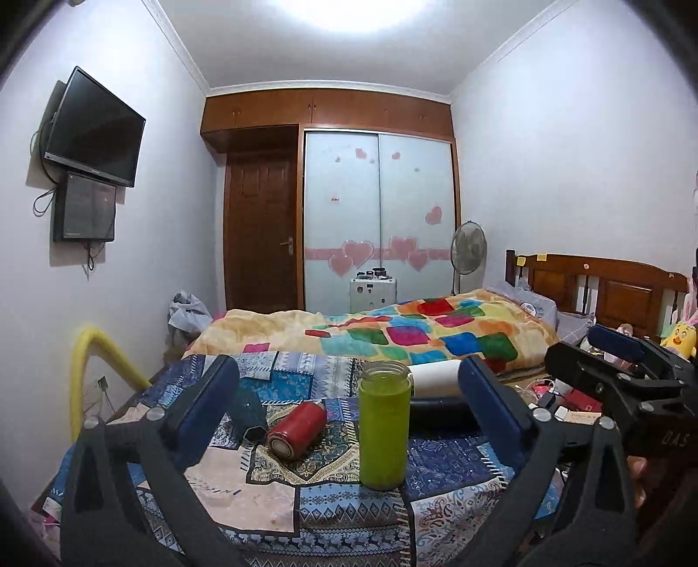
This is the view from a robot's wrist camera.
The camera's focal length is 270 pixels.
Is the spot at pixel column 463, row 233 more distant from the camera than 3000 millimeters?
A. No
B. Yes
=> A
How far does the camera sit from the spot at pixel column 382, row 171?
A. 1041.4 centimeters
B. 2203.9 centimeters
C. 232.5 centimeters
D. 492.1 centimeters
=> C
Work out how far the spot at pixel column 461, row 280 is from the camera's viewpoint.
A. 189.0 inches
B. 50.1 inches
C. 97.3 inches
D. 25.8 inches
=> C
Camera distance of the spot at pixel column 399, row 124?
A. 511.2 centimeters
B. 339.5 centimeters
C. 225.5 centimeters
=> C
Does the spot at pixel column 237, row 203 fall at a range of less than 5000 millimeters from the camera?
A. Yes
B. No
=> A
